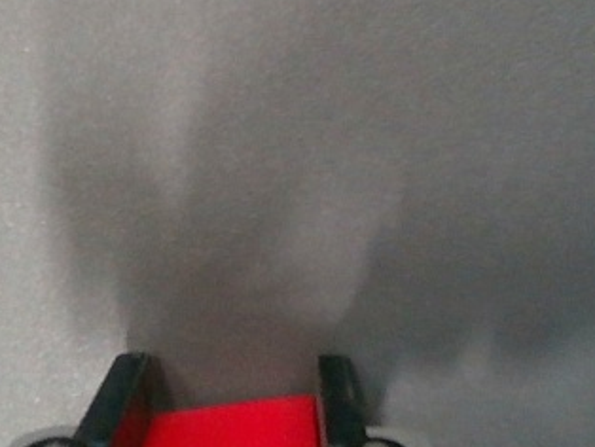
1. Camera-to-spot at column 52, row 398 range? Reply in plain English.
16.2 cm or so.
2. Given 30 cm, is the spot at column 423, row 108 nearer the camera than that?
Yes
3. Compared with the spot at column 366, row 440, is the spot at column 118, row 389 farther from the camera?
Yes
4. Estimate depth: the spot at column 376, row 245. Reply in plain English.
I'd estimate 15.2 cm.
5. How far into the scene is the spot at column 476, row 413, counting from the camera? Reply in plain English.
It's about 16.2 cm away.
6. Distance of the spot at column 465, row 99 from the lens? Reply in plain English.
The depth is 14.4 cm.
